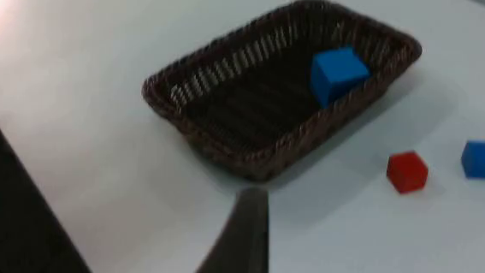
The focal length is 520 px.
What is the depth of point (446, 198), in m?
0.52
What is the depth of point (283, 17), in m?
0.68
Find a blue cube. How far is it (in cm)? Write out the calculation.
Location: (339, 74)
Edge pixels: (310, 87), (358, 55)
Size in the image = sqrt((358 - 310)**2 + (87 - 55)**2) = 58 px
Real size ~ 6.8 cm
Depth = focal length * real size / size in the image = 520 * 6.8 / 58 = 61.0 cm
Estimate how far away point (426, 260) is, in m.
0.47
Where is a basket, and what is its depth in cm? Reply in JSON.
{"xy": [233, 163], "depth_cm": 48.6}
